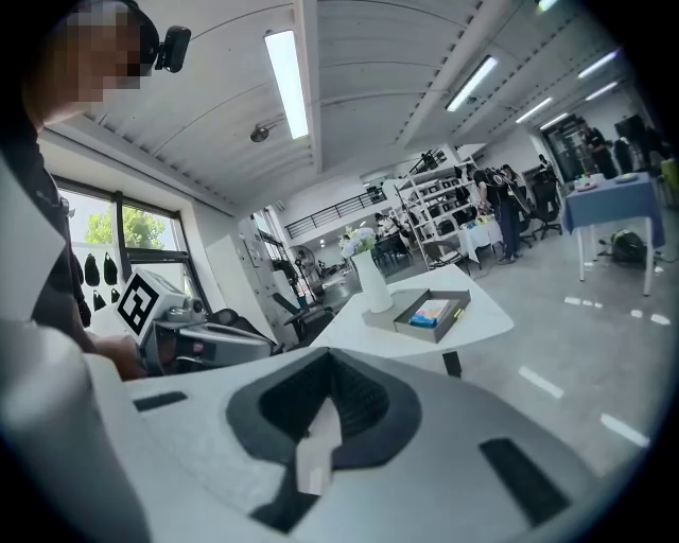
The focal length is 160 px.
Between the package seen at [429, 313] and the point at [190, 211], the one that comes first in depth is the package seen at [429, 313].
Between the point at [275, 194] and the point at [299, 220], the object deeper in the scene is the point at [299, 220].
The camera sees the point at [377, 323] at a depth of 0.58 metres.
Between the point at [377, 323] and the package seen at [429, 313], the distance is 0.19 metres.
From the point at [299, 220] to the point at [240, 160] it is 2.66 metres.
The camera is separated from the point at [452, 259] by 2.13 metres.
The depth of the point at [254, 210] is 2.91 metres.
